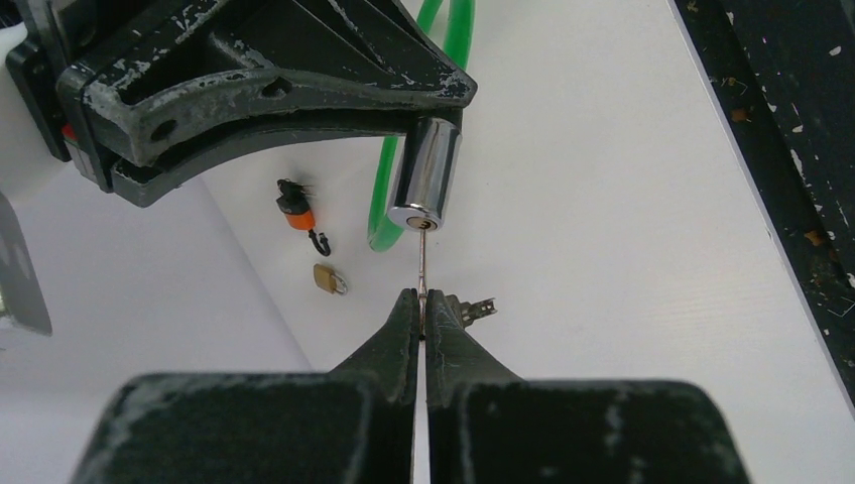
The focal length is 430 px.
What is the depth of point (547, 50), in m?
0.299
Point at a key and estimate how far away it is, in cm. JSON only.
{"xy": [328, 279], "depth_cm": 59.1}
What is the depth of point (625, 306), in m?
0.343
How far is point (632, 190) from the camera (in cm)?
30.3
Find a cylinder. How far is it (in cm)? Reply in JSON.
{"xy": [425, 166], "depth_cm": 15.7}
